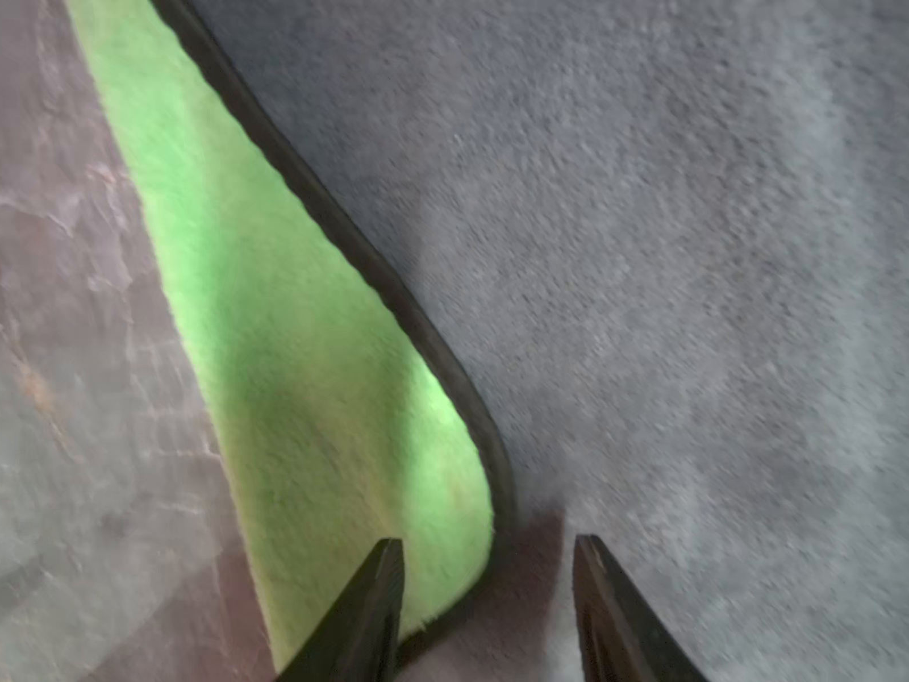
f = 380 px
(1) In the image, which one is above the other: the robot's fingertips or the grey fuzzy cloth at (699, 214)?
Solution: The grey fuzzy cloth at (699, 214) appears above the robot's fingertips in the image.
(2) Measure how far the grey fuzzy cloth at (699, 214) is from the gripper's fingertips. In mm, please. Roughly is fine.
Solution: Something like 93 mm.
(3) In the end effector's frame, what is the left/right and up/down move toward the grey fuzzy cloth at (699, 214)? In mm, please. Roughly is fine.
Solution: Move 51 mm right and 71 mm up.
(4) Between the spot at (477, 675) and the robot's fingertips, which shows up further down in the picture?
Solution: In the picture, the spot at (477, 675) appears further down.
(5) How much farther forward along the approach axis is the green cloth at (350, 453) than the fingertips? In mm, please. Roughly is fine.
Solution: About 30 mm.
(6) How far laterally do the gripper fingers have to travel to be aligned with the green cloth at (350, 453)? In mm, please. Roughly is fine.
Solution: Something like 44 mm left.
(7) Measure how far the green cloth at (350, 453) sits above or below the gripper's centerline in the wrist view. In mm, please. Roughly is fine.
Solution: I'd say 4 mm up.
